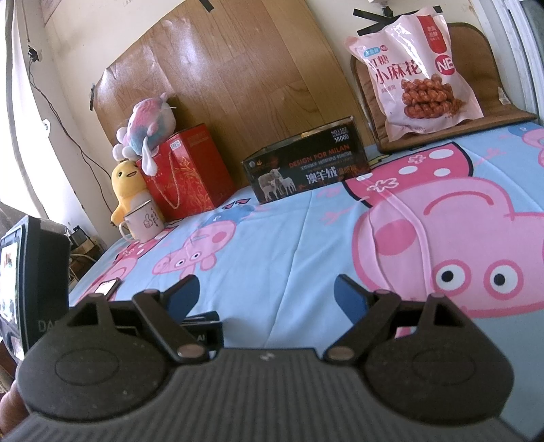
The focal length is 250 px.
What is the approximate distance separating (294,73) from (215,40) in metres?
0.21

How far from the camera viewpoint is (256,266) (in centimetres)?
26.9

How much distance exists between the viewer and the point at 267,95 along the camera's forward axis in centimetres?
52.7

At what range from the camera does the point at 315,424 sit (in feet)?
0.11

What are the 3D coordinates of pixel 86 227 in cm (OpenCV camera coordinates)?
(-66.8, 3.5, 77.3)

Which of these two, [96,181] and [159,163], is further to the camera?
[96,181]

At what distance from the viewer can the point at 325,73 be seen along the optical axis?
46.3 cm

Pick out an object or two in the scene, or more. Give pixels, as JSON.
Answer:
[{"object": "brown cushion", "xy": [476, 61]}]

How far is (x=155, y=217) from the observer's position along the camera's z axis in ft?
1.96

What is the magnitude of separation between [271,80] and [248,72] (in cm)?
6.0

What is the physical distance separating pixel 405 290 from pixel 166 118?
0.60 meters

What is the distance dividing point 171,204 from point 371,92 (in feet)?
1.79

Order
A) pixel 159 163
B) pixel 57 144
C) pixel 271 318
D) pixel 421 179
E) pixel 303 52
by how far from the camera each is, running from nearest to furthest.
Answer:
pixel 271 318
pixel 421 179
pixel 303 52
pixel 159 163
pixel 57 144

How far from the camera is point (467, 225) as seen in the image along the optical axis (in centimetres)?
16.3

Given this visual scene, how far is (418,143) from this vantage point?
0.35 meters

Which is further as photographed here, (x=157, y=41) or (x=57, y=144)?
(x=57, y=144)

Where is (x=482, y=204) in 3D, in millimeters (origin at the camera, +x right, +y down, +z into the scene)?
(202, -12, 169)

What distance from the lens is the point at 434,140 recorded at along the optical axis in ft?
1.10
